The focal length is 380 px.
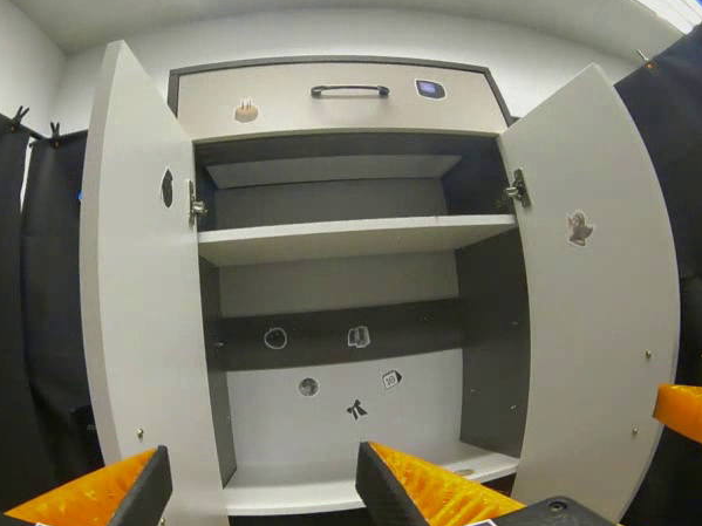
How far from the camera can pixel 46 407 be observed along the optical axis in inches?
25.00

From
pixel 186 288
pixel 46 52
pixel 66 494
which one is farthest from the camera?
pixel 46 52

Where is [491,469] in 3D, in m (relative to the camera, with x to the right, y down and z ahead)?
(0.227, 0.331, 0.450)

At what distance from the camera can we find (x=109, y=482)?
0.090 m

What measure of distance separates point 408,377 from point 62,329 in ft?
2.650

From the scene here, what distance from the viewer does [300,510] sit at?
379mm

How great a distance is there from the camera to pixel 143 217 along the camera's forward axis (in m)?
0.245

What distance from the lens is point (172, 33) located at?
1.323 m

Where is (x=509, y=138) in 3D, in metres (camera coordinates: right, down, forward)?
(0.241, -0.206, 0.494)

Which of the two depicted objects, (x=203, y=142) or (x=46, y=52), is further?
(x=46, y=52)

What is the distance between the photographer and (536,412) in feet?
1.508

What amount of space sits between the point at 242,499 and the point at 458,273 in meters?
0.589

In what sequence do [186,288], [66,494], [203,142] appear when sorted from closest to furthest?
1. [66,494]
2. [186,288]
3. [203,142]

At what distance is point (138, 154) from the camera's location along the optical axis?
0.240 m

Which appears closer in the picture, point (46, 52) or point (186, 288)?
point (186, 288)

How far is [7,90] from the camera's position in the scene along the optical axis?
0.847 meters

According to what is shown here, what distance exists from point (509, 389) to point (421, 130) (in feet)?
1.526

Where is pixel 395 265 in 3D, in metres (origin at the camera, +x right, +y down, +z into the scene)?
(0.086, 0.004, 0.711)

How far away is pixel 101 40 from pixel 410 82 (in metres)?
1.829

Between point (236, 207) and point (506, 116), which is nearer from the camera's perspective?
point (506, 116)

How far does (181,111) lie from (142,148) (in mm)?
236

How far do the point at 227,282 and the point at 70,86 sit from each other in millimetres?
1549

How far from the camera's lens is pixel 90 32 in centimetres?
118.7
